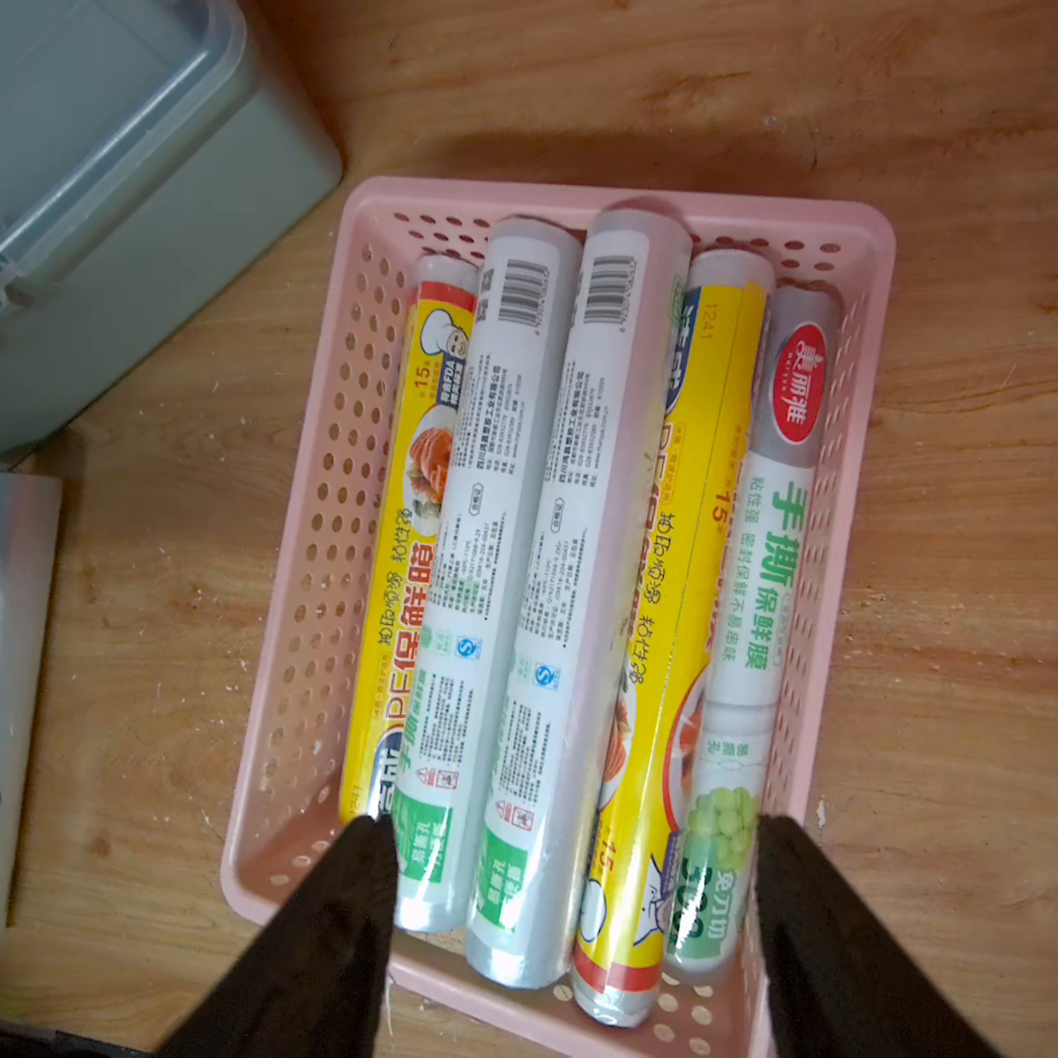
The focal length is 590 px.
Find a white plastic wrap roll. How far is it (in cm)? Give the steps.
Position in the image: (589, 526)
Edges: (525, 590), (628, 607)
Size in the image = √((628 − 525)² + (607 − 590)²) = 104 px
True size ≈ 4.5 cm
Distance from the camera = focal length × true size / size in the image = 590 × 4.5 / 104 = 25.5 cm
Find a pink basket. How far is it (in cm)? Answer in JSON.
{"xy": [830, 244], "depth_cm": 25.5}
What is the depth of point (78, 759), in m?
0.416
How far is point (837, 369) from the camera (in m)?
0.282
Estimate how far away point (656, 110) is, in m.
0.353
